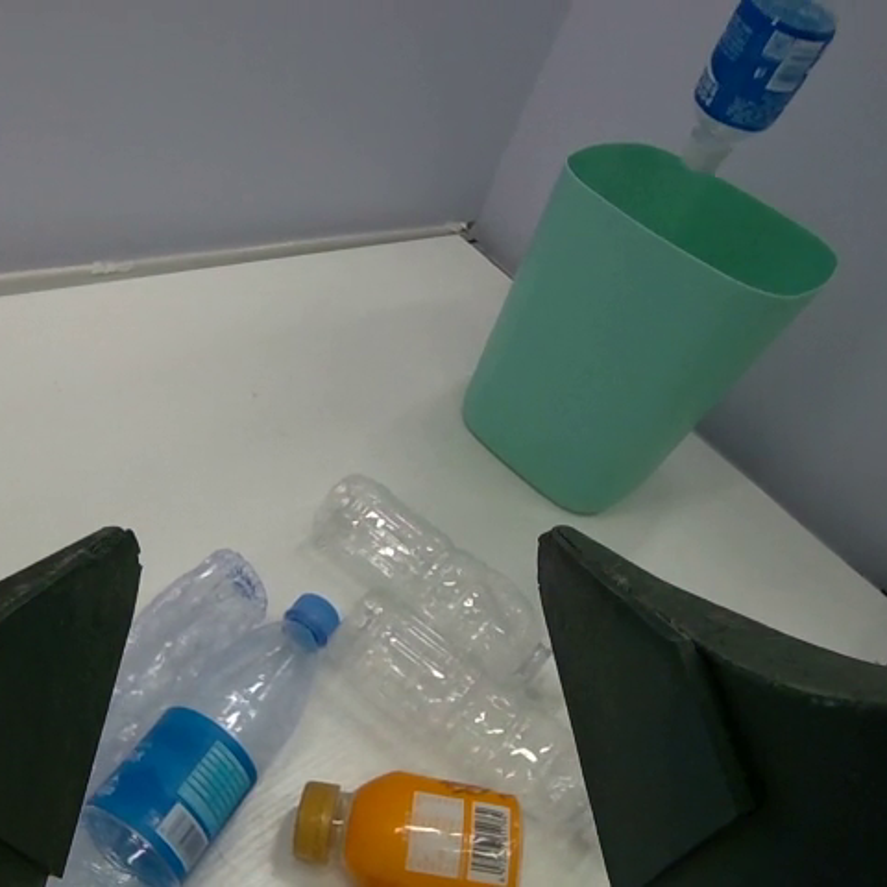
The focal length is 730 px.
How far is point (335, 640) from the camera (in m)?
0.491
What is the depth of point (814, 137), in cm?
70.9
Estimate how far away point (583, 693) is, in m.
0.120
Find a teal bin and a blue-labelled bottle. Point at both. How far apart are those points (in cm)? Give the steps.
Teal bin: pixel (662, 276), depth ≈ 48.3 cm
Blue-labelled bottle: pixel (773, 41), depth ≈ 45.8 cm
Difference across the image ≈ 15.8 cm
Depth difference = 48.3 - 45.8 = 2.5 cm
Straight-line distance = sqrt(difference across the image^2 + depth difference^2) = sqrt(15.8^2 + 2.5^2) = 16.0 cm
